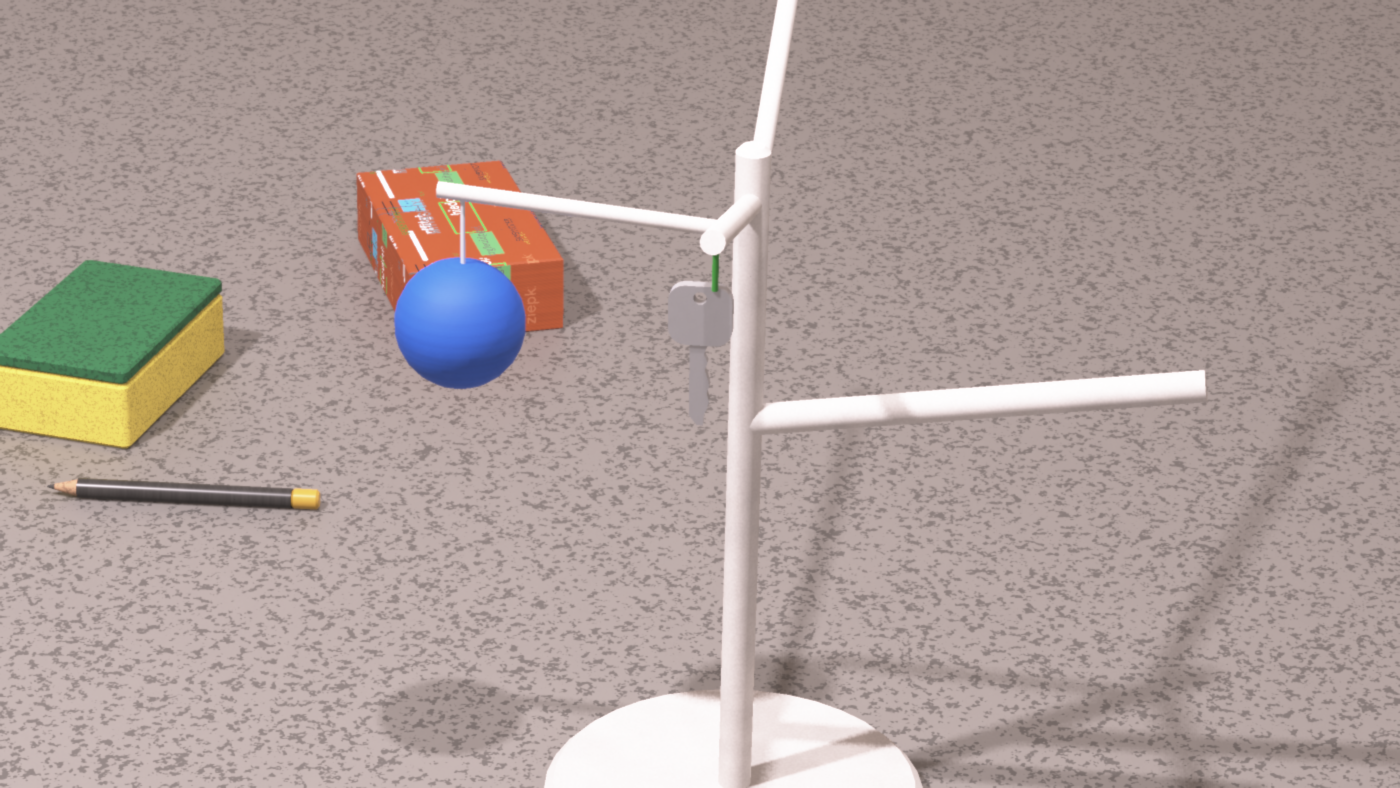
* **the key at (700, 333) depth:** 105 centimeters.
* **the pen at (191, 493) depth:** 142 centimeters.
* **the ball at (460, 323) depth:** 114 centimeters.
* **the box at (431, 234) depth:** 159 centimeters.
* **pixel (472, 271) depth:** 114 centimeters.
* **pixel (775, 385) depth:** 153 centimeters.
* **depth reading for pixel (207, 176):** 173 centimeters.
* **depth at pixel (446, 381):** 115 centimeters.
